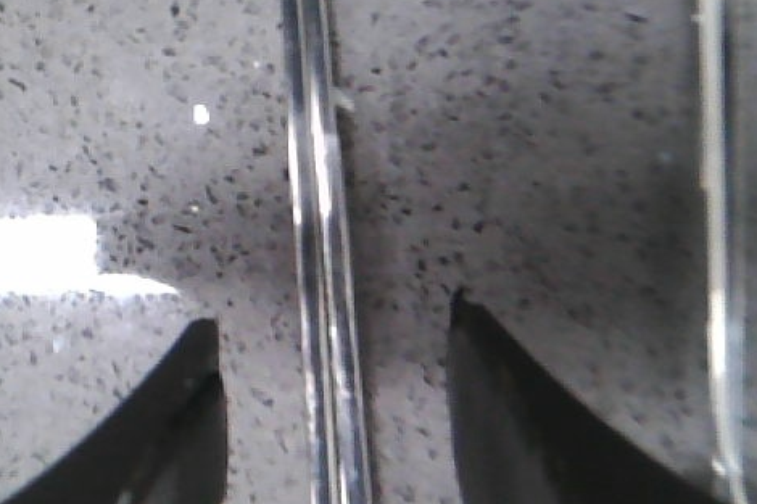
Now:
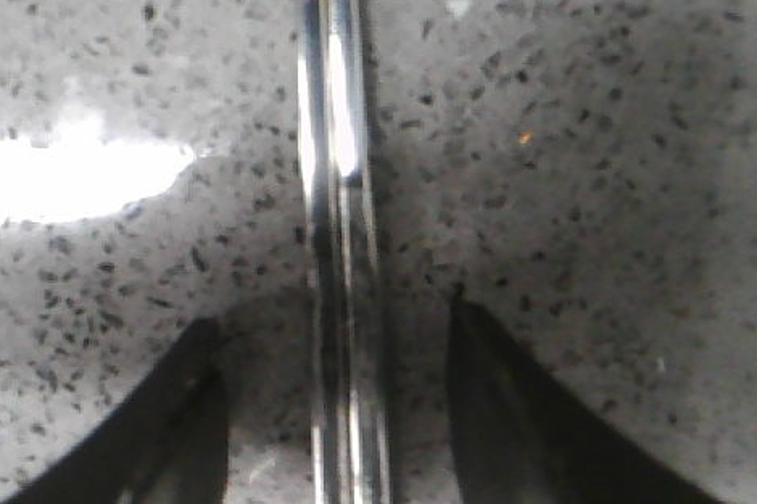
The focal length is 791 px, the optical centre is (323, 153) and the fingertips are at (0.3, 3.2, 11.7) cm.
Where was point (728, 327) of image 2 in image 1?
[608, 239]
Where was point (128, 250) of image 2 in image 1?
[158, 188]
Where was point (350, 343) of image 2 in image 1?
[327, 265]
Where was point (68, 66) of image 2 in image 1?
[116, 50]
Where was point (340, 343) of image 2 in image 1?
[319, 265]
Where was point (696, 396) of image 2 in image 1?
[589, 295]
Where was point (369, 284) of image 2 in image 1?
[339, 214]
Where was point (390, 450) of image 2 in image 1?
[360, 343]
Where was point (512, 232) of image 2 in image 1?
[443, 169]
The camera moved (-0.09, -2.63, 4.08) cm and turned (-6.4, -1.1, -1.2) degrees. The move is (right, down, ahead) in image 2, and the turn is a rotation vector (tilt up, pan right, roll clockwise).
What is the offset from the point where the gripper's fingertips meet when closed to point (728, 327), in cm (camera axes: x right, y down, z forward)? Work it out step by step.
In image 1: (608, 239)
Lens distortion: small
Without the rotation = (608, 239) rotated by (6.4, 1.1, 1.2) degrees = (622, 157)
Disparity in y = 157 - 327 = -170 px
Pixels from centre = 157 - 153 = 4 px
Depth = (focal length · move down - pixels from centre · move ahead) / disparity = (791 · (-2.63) - 4 · 4.08) / (-170) = (-2080.33 - 16.32) / (-170) = -2096.65 / (-170) = 12.3 cm
Right of the camera = (x - centre x) · depth / focal length = (728 - 323) · 12.3 / 791 = 6.3 cm
Down from the camera = (y - centre y) · depth / focal length = (327 - 153) · 12.3 / 791 = 2.7 cm
From the fingertips = (right, down, depth) - fingertips = (6.3, 2.7, 12.3) - (0.3, 3.2, 11.7) = (6.0, -0.5, 0.6) cm
Would closing now pinch that exact spot? no
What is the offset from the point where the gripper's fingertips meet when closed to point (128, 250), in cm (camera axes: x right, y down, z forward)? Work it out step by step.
In image 1: (158, 188)
Lens distortion: small
Without the rotation = (158, 188) rotated by (6.4, 1.1, 1.2) degrees = (174, 96)
Disparity in y = 96 - 250 = -154 px
Pixels from centre = 96 - 153 = -57 px
Depth = (focal length · move down - pixels from centre · move ahead) / disparity = (791 · (-2.63) - (-57) · 4.08) / (-154) = (-2080.33 - (-232.56)) / (-154) = -1847.77 / (-154) = 12.0 cm
Right of the camera = (x - centre x) · depth / focal length = (128 - 323) · 12.0 / 791 = -3.0 cm
Down from the camera = (y - centre y) · depth / focal length = (250 - 153) · 12.0 / 791 = 1.5 cm
From the fingertips = (right, down, depth) - fingertips = (-3.0, 1.5, 12.0) - (0.3, 3.2, 11.7) = (-3.3, -1.7, 0.3) cm
Would closing now pinch that exact spot? maybe
